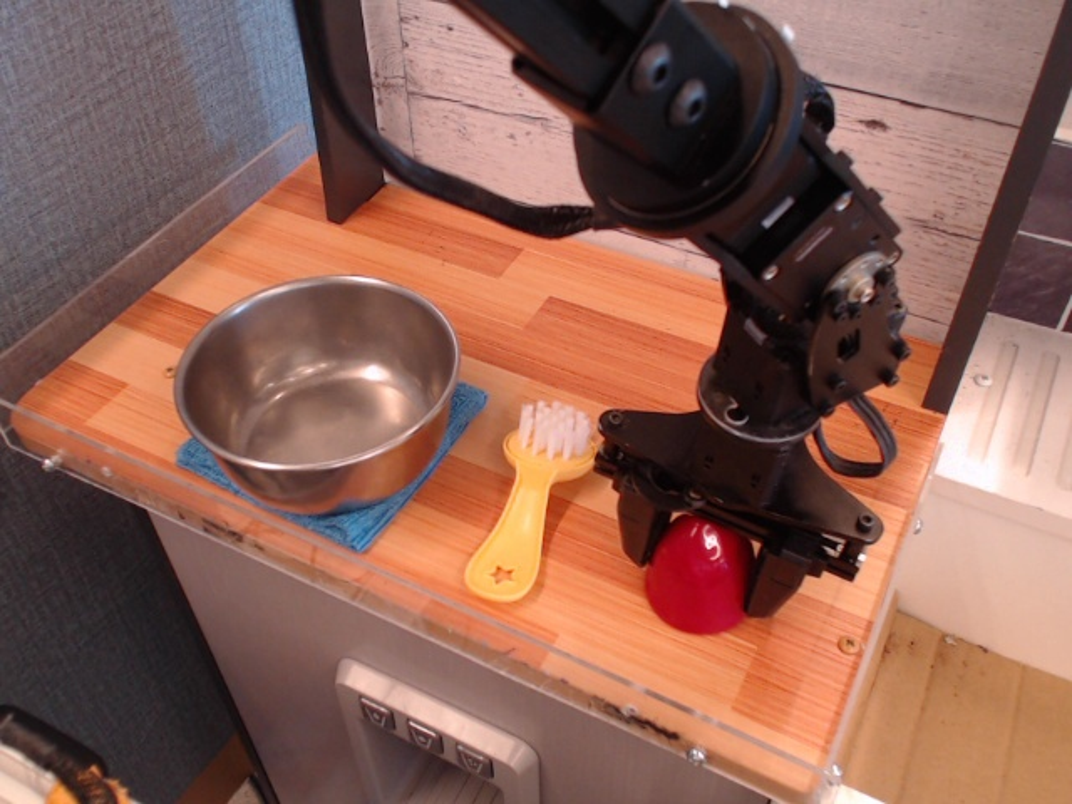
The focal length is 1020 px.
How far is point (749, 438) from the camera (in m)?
0.306
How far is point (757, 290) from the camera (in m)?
0.240
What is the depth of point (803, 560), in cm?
34.9
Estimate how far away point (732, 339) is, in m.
0.302
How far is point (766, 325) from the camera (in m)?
0.289
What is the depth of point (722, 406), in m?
0.313
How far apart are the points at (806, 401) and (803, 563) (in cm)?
7.5
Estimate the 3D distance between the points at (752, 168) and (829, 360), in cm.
9.6
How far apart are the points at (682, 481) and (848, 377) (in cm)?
9.7
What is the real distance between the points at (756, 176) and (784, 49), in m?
0.026
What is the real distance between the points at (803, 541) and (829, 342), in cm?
10.8
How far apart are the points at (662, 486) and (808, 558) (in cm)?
5.7
